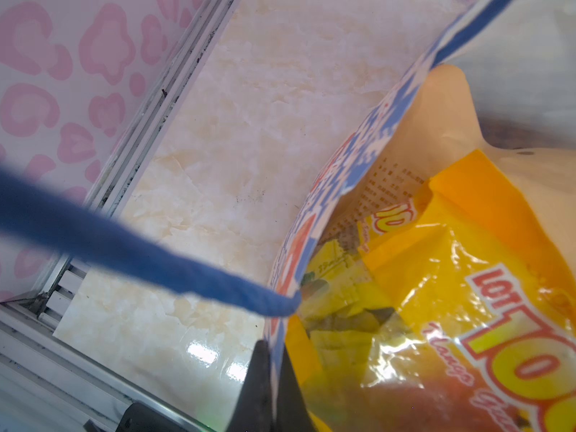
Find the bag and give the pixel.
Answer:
(361,157)

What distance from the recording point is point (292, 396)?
66 millimetres

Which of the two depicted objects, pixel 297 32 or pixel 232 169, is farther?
pixel 297 32

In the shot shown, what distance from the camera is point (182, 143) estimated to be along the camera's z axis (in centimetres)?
34.9

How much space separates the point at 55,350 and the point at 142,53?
0.414 m

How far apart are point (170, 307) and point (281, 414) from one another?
0.302 metres

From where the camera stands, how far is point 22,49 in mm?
221

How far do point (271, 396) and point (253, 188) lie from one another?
0.296 m

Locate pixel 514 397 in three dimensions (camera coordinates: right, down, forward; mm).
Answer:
(86, 64, 99)

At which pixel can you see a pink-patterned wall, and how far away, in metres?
(25, 94), 0.237 metres

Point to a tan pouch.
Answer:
(455, 123)

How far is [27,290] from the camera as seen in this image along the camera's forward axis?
1.065 feet

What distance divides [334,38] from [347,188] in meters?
0.418

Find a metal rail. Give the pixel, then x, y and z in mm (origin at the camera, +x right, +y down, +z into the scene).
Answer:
[155,112], at (-222, -162, 387)

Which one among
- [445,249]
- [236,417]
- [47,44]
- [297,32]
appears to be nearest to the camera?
[236,417]

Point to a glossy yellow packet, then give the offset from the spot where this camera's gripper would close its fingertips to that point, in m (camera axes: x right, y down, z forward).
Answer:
[473,299], offset (0.083, -0.020, 0.010)

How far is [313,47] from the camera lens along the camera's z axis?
0.396 metres

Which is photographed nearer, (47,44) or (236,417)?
(236,417)

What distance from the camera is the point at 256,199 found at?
1.134 feet

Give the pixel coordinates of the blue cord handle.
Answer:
[81,224]

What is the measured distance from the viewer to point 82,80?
0.288m

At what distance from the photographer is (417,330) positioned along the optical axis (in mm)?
106

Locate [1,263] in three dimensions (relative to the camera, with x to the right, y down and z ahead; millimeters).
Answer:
(-366, 56, 279)
